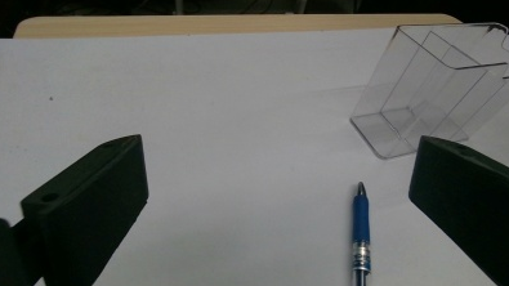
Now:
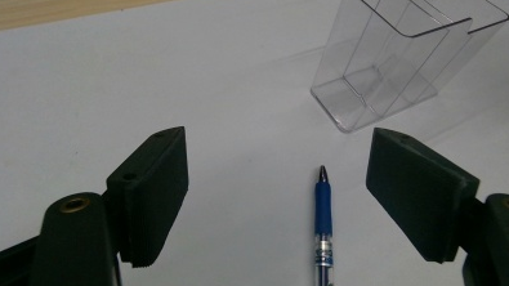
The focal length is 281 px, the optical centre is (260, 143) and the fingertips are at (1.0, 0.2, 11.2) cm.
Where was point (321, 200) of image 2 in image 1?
[360, 211]
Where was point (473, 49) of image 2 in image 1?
[502, 100]
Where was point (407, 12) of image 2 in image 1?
[449, 52]
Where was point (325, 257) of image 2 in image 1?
[364, 261]
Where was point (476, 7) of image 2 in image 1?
[508, 60]
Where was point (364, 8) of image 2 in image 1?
[410, 44]
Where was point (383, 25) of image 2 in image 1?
[428, 59]
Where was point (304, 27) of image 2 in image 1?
[344, 70]
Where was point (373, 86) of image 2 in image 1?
[407, 124]
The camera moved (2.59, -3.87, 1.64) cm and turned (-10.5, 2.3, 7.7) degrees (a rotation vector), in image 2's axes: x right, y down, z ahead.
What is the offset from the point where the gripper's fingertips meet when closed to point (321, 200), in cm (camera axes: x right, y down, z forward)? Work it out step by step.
Same point in image 1: (360, 211)
Lens distortion: small
Corrected for the turn = (360, 211) rotated by (10.5, -2.3, -7.7) degrees = (350, 145)
Disparity in y = 145 − 200 = -55 px
Pixels from centre = 145 − 143 = 2 px
Depth = (focal length × move down − pixels from centre × move ahead) ÷ disparity = (281 × (-3.87) − 2 × 1.64) ÷ (-55) = (-1087.47 − 3.28) ÷ (-55) = -1090.75 ÷ (-55) = 19.8 cm
Right of the camera = (x − centre x) × depth ÷ focal length = (321 − 260) × 19.8 ÷ 281 = 4.3 cm
Down from the camera = (y − centre y) × depth ÷ focal length = (200 − 143) × 19.8 ÷ 281 = 4.0 cm
Offset = (right, down, depth) − fingertips = (4.3, 4.0, 19.8) − (1.0, 0.2, 11.2) = (3.3, 3.8, 8.6) cm
Between the fingers? no
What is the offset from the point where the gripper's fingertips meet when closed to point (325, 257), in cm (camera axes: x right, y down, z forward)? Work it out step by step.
Same point in image 1: (364, 261)
Lens distortion: small
Corrected for the turn = (364, 261) rotated by (10.5, -2.3, -7.7) degrees = (357, 190)
Disparity in y = 190 − 257 = -67 px
Pixels from centre = 190 − 143 = 47 px
Depth = (focal length × move down − pixels from centre × move ahead) ÷ disparity = (281 × (-3.87) − 47 × 1.64) ÷ (-67) = (-1087.47 − 77.08) ÷ (-67) = -1164.55 ÷ (-67) = 17.4 cm
Right of the camera = (x − centre x) × depth ÷ focal length = (325 − 260) × 17.4 ÷ 281 = 4.0 cm
Down from the camera = (y − centre y) × depth ÷ focal length = (257 − 143) × 17.4 ÷ 281 = 7.1 cm
Offset = (right, down, depth) − fingertips = (4.0, 7.1, 17.4) − (1.0, 0.2, 11.2) = (3.0, 6.9, 6.2) cm
Between the fingers? no
